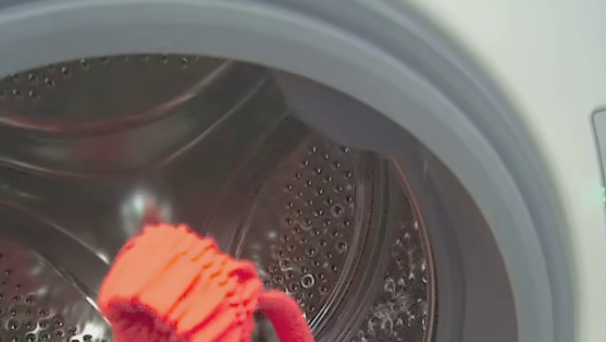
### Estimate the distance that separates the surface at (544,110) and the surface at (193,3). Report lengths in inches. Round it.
About 4 inches

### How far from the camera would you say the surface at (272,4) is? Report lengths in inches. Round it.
About 6 inches

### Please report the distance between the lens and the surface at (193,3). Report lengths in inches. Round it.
About 5 inches

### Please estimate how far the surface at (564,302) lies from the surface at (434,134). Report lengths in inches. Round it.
About 3 inches

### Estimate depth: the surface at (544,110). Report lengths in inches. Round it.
About 7 inches

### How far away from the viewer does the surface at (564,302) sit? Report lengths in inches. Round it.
About 8 inches

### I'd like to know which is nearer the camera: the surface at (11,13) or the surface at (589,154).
The surface at (11,13)

